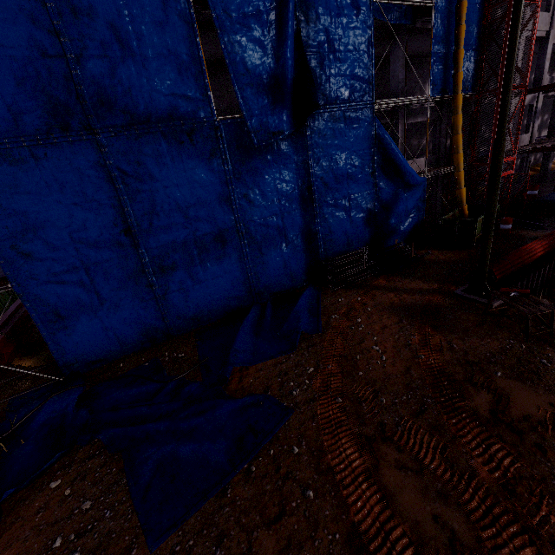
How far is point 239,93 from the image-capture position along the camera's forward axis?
1020 centimetres

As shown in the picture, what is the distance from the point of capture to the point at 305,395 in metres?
8.02

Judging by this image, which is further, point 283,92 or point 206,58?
point 206,58

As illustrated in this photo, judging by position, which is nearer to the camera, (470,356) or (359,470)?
(359,470)

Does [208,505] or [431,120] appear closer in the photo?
[208,505]

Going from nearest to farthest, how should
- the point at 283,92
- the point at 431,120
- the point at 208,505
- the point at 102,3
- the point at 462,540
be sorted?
the point at 462,540
the point at 208,505
the point at 102,3
the point at 283,92
the point at 431,120

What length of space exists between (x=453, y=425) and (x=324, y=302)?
6.97m

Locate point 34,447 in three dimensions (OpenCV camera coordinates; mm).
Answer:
(-6831, 4785, 7793)

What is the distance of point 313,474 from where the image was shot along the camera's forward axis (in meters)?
6.09

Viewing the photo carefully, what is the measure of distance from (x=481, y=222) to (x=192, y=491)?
59.2 feet

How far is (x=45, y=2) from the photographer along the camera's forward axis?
301 inches

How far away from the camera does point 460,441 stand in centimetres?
616

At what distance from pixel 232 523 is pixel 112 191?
32.9 ft

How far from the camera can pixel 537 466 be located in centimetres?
550

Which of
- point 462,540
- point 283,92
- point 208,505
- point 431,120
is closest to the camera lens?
point 462,540

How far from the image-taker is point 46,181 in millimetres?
8688

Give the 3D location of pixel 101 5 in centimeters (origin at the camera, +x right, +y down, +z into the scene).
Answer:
(-519, -799, 816)

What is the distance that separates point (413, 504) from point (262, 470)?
3.10 m

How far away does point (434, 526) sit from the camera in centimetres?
498

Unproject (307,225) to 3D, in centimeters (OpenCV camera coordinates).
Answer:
(147, -253, 1359)

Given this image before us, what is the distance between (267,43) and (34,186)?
939cm

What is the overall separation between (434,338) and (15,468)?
41.5 ft

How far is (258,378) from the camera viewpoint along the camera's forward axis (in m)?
8.96
